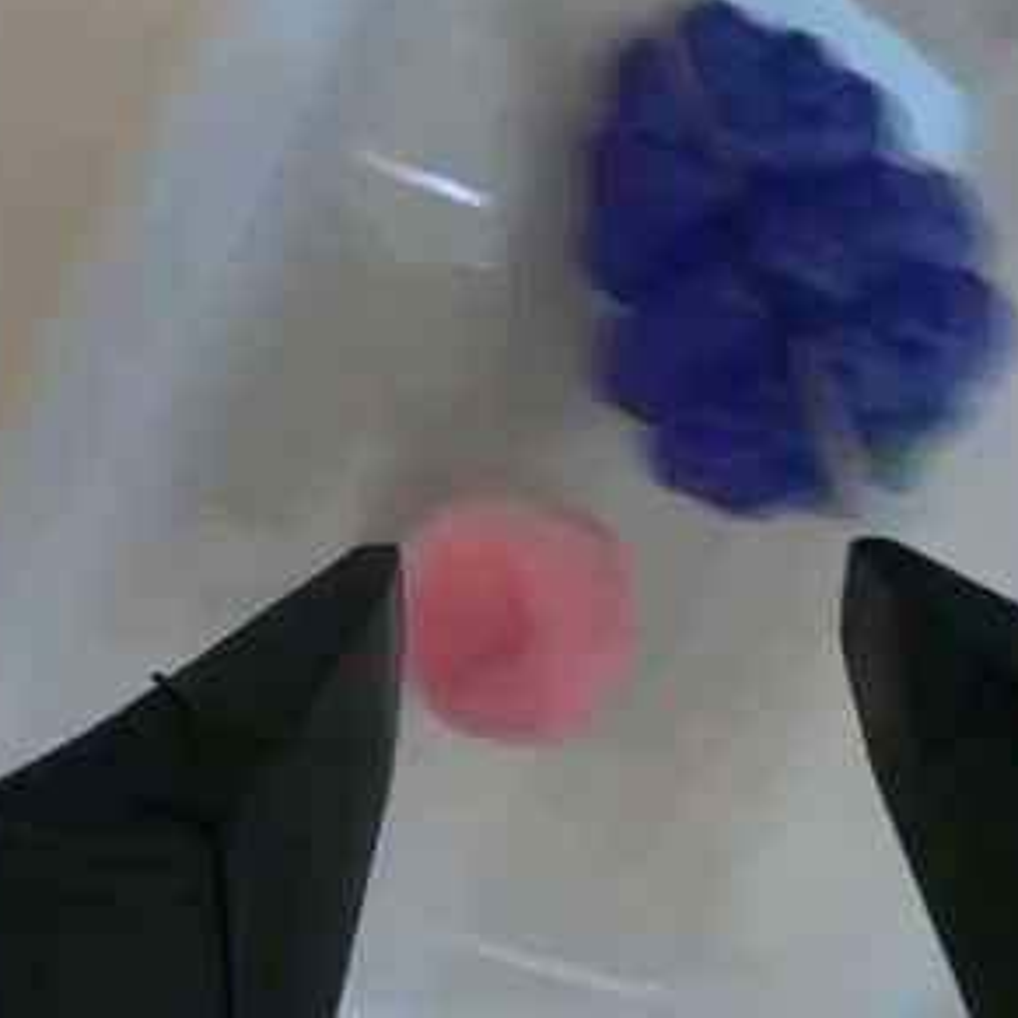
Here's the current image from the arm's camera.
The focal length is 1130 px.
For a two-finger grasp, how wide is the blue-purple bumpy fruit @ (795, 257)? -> 58mm
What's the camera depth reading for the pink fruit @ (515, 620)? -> 157mm
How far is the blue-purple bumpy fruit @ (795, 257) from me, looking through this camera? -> 126mm
